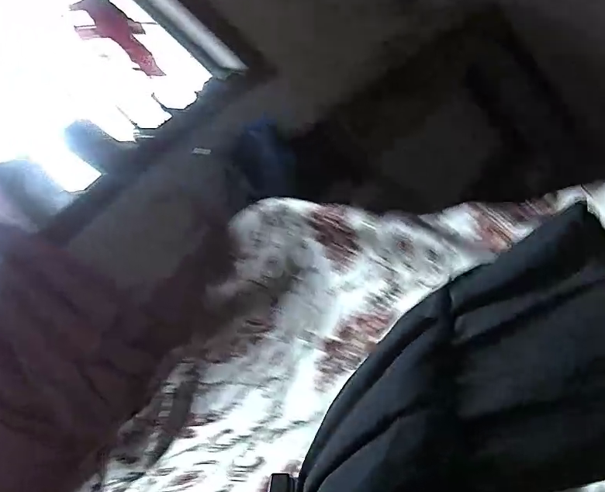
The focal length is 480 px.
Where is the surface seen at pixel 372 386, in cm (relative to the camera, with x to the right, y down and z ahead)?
(1.4, 2.8, 9.2)

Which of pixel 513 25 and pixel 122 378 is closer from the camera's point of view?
pixel 122 378

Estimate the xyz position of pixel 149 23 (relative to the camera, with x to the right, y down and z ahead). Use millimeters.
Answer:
(-523, -819, 1511)

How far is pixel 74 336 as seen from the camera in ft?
3.565

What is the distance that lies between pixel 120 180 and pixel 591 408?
138.5 centimetres

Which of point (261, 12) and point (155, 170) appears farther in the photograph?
point (261, 12)

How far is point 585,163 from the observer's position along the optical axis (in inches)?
62.07

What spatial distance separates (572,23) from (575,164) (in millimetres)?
549

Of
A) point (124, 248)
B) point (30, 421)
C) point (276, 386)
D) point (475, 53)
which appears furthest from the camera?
point (475, 53)

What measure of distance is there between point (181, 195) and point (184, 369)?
1.692ft

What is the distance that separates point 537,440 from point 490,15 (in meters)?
1.921

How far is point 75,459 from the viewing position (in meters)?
1.009

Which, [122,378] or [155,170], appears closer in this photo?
[122,378]

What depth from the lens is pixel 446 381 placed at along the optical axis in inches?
3.19

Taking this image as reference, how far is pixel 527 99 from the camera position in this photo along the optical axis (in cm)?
154.2

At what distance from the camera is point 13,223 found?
3.764ft

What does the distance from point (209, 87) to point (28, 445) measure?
1.195 metres

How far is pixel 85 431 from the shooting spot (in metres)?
1.034

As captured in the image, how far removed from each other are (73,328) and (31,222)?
1.131 ft

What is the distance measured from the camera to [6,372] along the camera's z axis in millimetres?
1007

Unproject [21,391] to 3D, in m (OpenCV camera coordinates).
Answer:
(-0.708, 0.323, 1.006)

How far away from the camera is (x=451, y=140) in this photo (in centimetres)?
131.4

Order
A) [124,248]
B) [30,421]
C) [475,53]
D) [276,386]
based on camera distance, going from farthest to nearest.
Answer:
[475,53] > [124,248] > [30,421] > [276,386]
